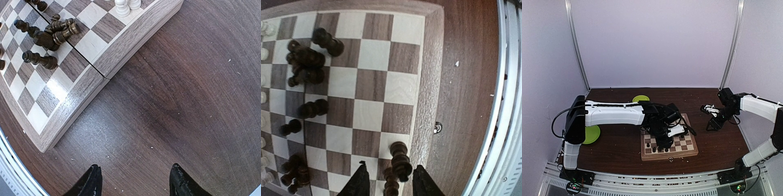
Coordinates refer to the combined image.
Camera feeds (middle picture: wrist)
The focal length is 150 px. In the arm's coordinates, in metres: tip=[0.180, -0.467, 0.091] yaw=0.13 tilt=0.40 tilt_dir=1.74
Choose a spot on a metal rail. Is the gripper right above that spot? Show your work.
Metal rail: pixel (506, 118)
Going straight down, the gripper lands at: (391, 164)
Offset right in the picture ~ 0.174 m
Offset up in the picture ~ 0.018 m
Picture right, in the arm's axes = (cos(yaw), sin(yaw)) = (cos(0.13), sin(0.13)) = (0.992, 0.130)
Picture up, in the arm's axes = (-sin(yaw), cos(yaw)) = (-0.130, 0.992)
Move = offset right * picture right + offset up * picture up = 0.174 * (0.992, 0.130) + 0.018 * (-0.130, 0.992) = (0.170, 0.040) m
Goal = tip + move = (0.180, -0.467) + (0.170, 0.040) = (0.350, -0.427) m
Distance to move = sqrt(0.170**2 + 0.040**2) = 0.175 m
Lined up (within 0.02 m)? 0.175 >= 0.02, so no
